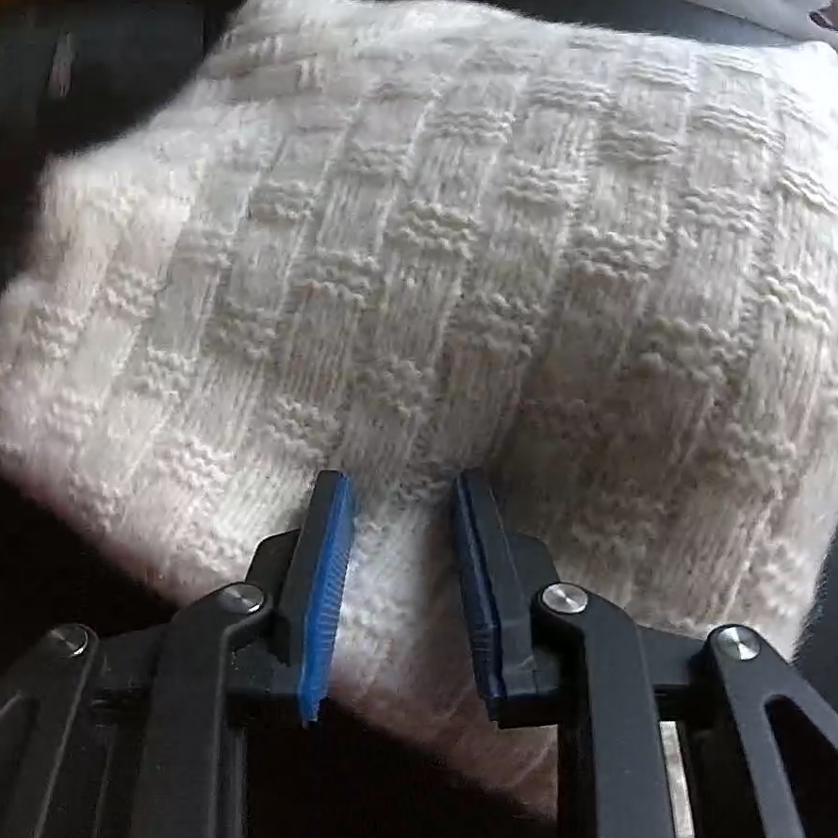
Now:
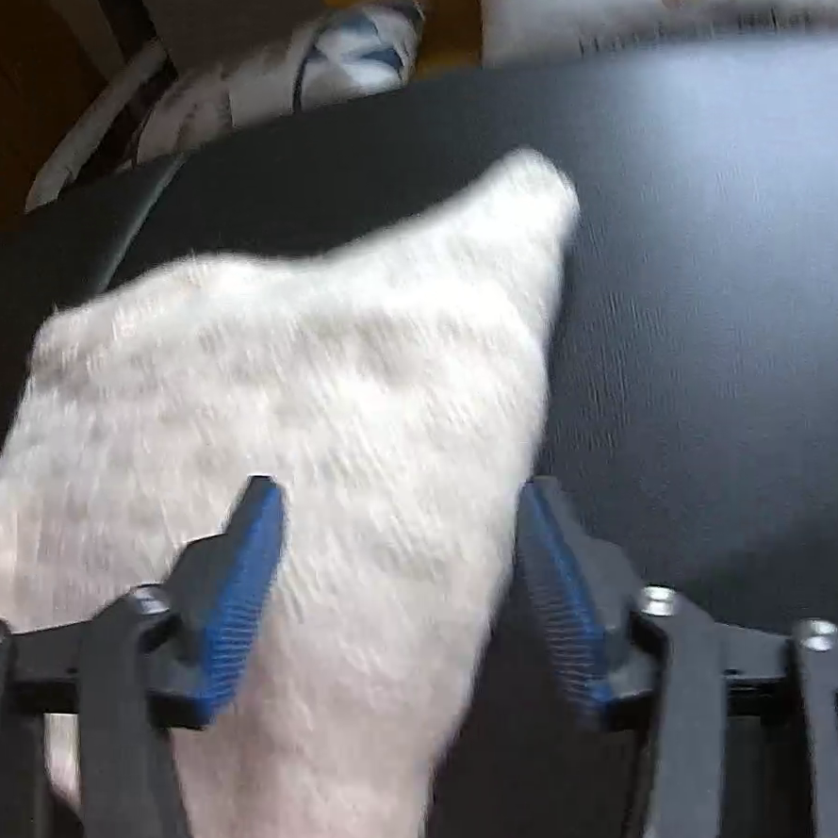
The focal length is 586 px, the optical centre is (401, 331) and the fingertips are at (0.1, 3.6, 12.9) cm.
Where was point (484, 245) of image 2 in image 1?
[786, 87]
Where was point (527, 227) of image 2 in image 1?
[824, 95]
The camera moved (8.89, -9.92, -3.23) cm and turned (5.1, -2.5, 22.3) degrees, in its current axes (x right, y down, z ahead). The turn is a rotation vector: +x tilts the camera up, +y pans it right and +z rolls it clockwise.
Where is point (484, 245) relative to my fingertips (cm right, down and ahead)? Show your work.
Match in image 1: (786, 87)
Lens distortion: too large to triangulate
Depth by eye ≈ 21.5 cm
Right of the camera = (x - centre x) * depth / focal length = (484 - 401) * 21.5 / 586 = 3.0 cm
Down from the camera = (y - centre y) * depth / focal length = (245 - 331) * 21.5 / 586 = -3.2 cm
Offset = (right, down, depth) - fingertips = (3.0, -3.2, 21.5) - (0.1, 3.6, 12.9) = (2.9, -6.8, 8.6) cm
If I closed now, would that point be between the fingertips? no
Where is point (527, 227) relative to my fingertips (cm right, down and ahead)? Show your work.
Match in image 1: (824, 95)
Lens distortion: too large to triangulate
Depth by eye ≈ 22.5 cm
Right of the camera ≈ 5.0 cm
Down from the camera ≈ -4.1 cm
Offset = (right, down, depth) - fingertips = (5.0, -4.1, 22.5) - (0.1, 3.6, 12.9) = (4.9, -7.7, 9.6) cm
If I closed now, would that point be between the fingertips? no
